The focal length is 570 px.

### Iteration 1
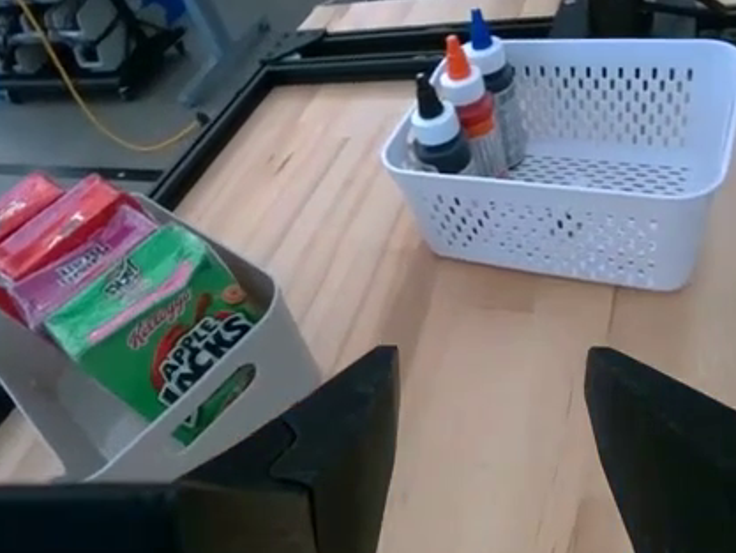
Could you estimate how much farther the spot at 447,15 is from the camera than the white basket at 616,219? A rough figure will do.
Looks like 35 centimetres.
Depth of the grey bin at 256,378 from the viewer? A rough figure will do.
About 32 centimetres from the camera.
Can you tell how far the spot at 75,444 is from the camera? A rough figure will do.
The depth is 36 centimetres.
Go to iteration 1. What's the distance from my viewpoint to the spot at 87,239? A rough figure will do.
Maybe 33 centimetres.
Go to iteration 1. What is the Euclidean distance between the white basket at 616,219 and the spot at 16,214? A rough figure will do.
Looks like 34 centimetres.

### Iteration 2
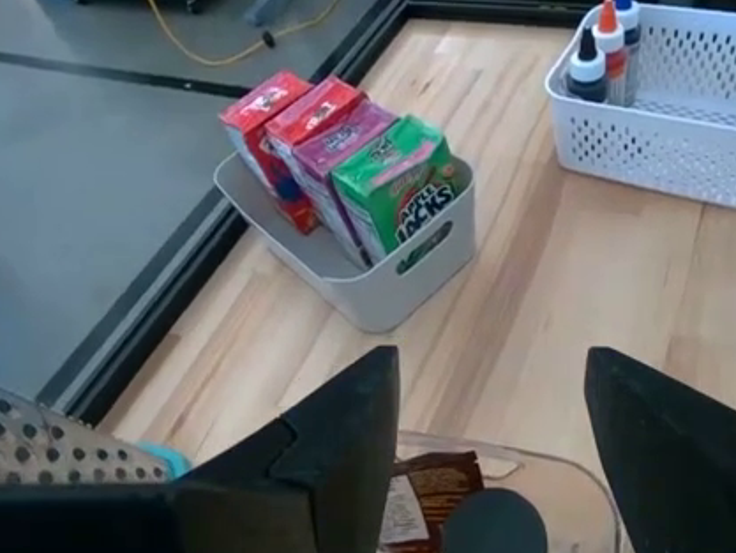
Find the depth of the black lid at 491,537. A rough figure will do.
Estimated at 24 centimetres.
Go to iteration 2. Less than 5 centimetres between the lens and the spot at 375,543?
no
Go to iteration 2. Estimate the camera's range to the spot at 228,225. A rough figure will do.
I'd say 56 centimetres.
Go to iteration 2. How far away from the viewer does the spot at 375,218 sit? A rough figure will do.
I'd estimate 39 centimetres.
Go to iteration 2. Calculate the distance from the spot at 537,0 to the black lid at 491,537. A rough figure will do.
Approximately 65 centimetres.
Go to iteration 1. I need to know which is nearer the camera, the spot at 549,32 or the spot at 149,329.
That would be the spot at 149,329.
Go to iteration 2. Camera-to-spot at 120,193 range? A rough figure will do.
It's roughly 222 centimetres from the lens.
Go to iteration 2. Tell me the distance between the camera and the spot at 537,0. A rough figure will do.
68 centimetres from the camera.
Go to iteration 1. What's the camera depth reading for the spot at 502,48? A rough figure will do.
About 38 centimetres.
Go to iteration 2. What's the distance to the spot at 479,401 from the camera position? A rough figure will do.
Its depth is about 40 centimetres.
